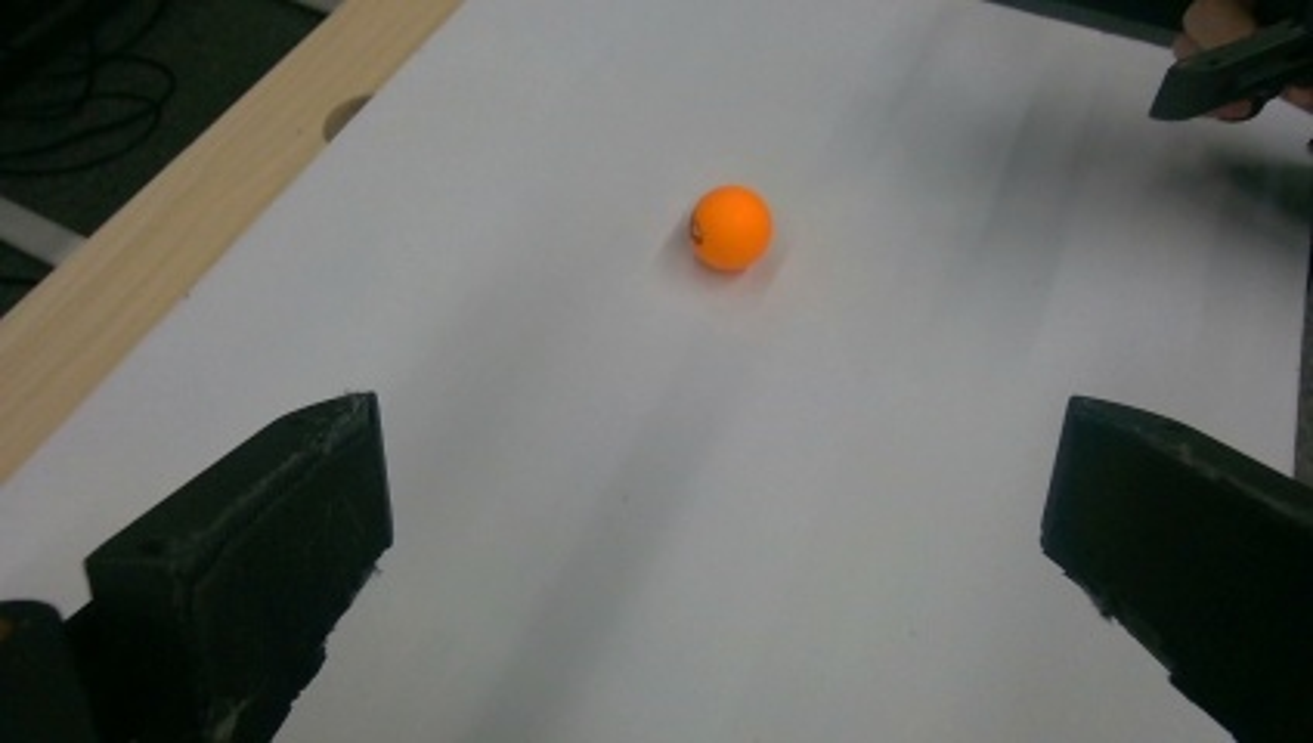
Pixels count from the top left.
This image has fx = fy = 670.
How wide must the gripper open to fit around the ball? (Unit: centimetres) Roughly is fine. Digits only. 4
